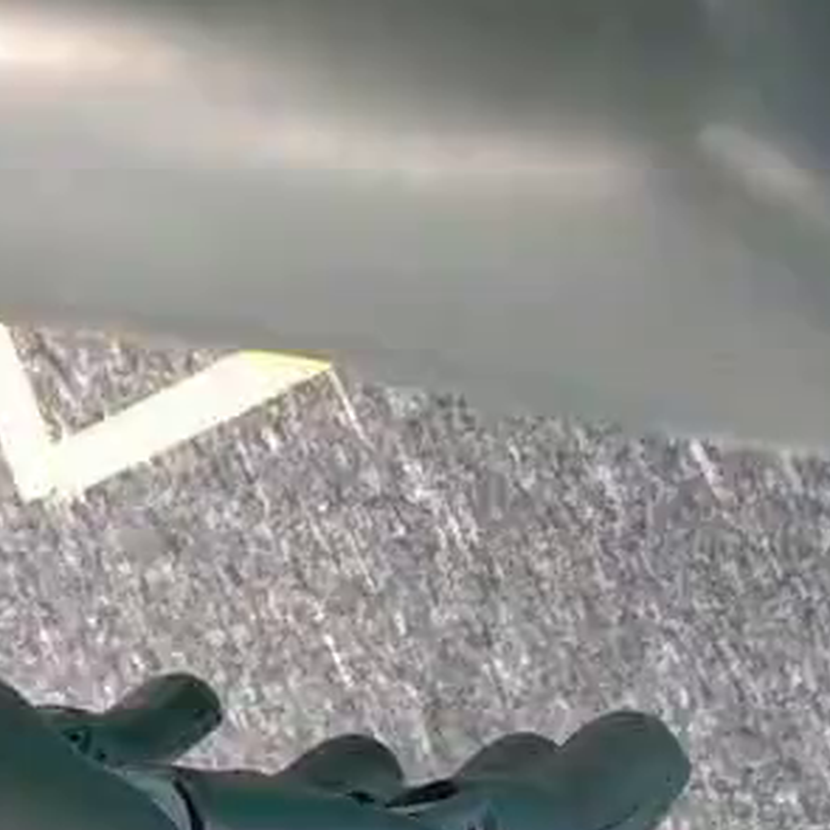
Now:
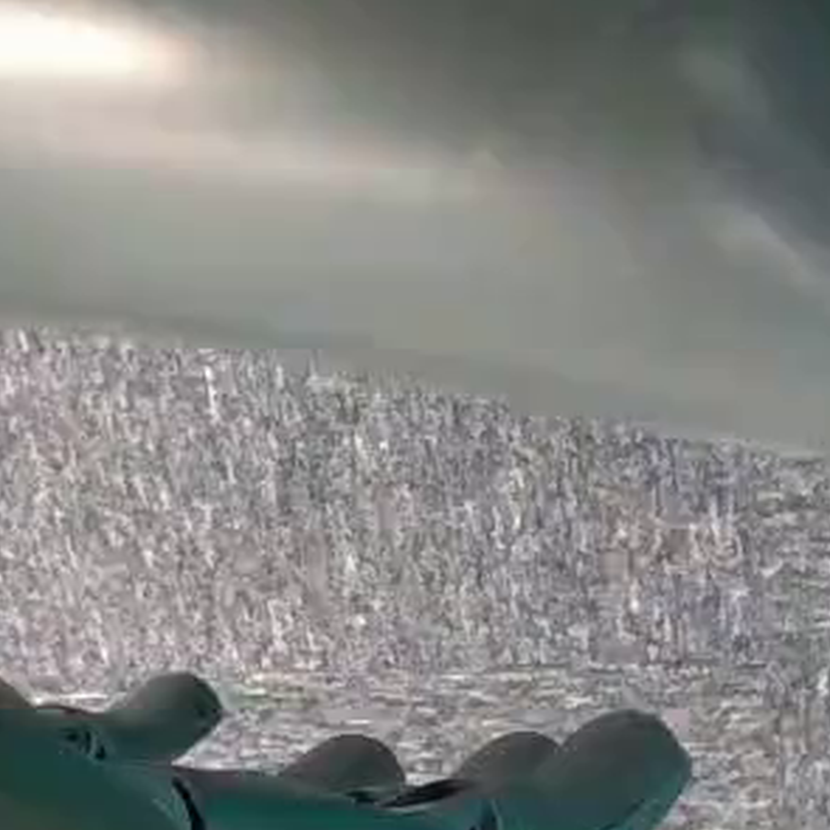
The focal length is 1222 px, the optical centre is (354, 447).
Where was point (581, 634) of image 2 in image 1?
[789, 798]
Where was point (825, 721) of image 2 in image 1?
out of view
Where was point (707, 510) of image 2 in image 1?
out of view
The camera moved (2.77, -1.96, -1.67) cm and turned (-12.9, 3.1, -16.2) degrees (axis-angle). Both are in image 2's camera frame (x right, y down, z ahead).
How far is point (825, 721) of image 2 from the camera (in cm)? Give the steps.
Same point in image 1: out of view, so can't triangulate
Depth by eye ≈ 76.6 cm
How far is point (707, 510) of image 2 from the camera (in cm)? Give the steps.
Same point in image 1: out of view, so can't triangulate
Depth by eye ≈ 74.6 cm
